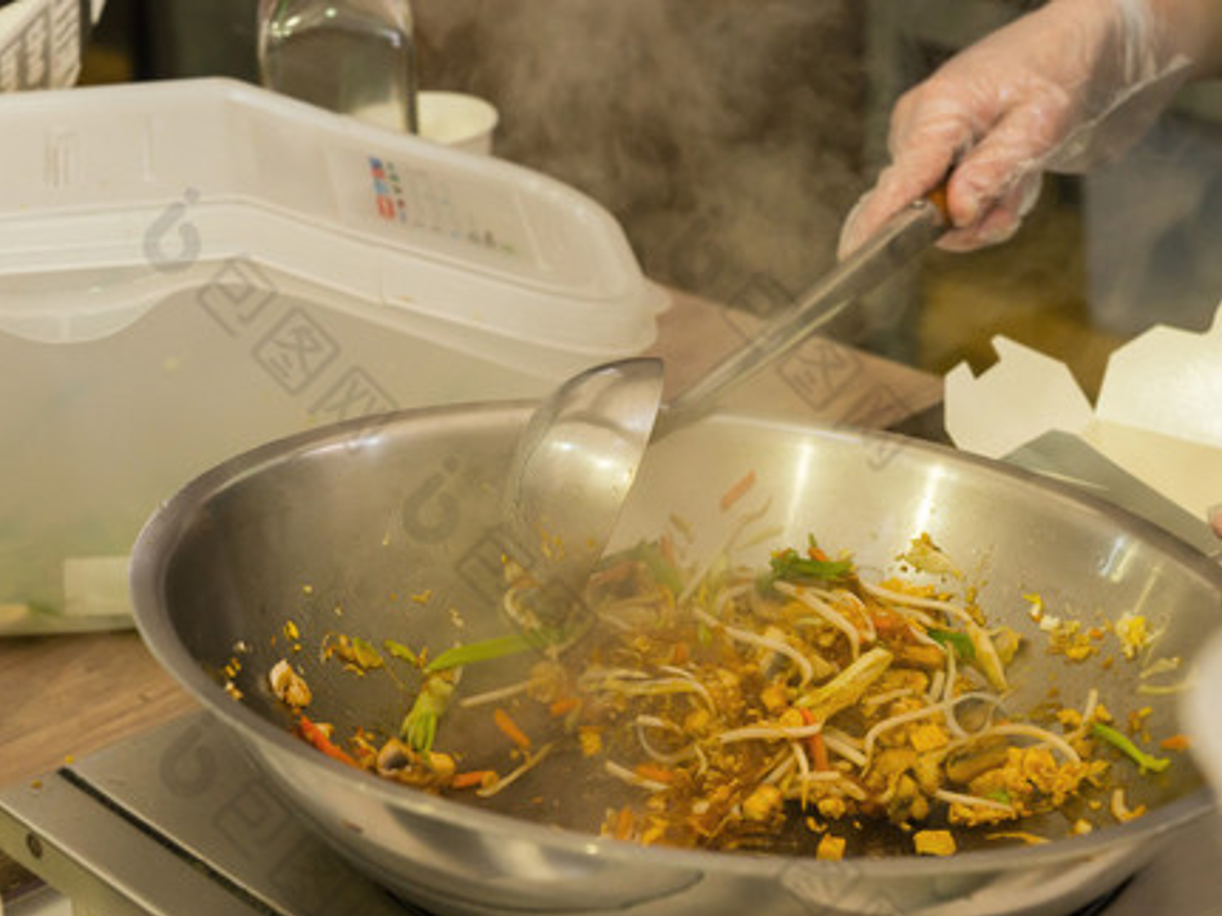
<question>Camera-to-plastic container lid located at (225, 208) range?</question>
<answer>That's 105.1 centimeters.</answer>
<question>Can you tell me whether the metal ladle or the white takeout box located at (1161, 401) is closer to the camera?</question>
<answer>The closer one is the metal ladle.</answer>
